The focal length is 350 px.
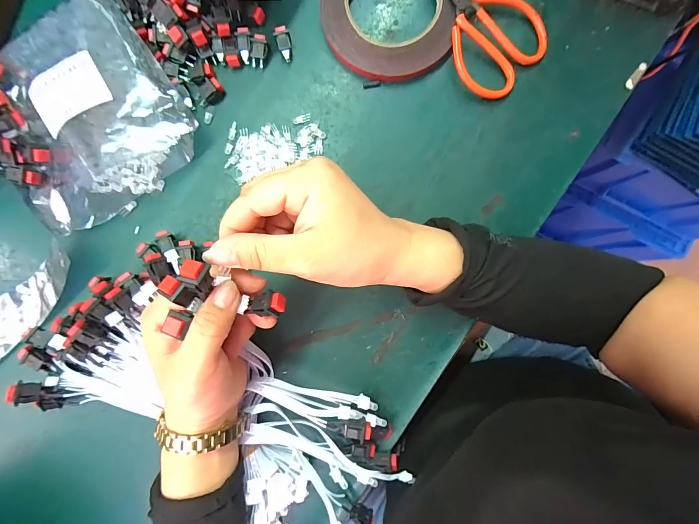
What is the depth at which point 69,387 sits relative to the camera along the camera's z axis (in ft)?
0.931

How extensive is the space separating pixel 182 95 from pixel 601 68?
36.0 centimetres

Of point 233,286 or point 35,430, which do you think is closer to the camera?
point 233,286

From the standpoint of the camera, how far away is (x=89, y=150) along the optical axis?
0.949 feet

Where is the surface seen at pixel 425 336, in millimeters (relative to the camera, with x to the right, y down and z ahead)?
(66, 64, 304)

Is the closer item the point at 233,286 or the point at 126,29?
the point at 233,286

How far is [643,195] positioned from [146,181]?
886mm

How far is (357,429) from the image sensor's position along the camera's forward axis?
0.258m

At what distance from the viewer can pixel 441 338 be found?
0.998 ft

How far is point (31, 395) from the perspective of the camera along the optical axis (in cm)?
26.8

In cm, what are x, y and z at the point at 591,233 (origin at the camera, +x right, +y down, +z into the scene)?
(60.4, -7.1, 87.8)

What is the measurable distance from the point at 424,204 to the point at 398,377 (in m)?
0.153

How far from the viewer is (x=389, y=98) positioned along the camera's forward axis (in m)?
0.309

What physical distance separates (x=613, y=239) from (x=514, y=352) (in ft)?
2.173

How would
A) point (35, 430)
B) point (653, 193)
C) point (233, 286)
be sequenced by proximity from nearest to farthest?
point (233, 286) → point (35, 430) → point (653, 193)

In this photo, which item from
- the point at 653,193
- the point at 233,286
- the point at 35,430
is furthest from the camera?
the point at 653,193

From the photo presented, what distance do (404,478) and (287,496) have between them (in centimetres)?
10.1

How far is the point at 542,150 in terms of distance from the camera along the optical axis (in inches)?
12.27

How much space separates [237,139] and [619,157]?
688 mm

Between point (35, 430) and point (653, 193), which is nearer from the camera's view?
point (35, 430)

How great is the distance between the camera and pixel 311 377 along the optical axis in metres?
0.300

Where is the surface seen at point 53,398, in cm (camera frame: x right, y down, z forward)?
(-24.0, 11.1, 28.6)

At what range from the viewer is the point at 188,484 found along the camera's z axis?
0.762 feet
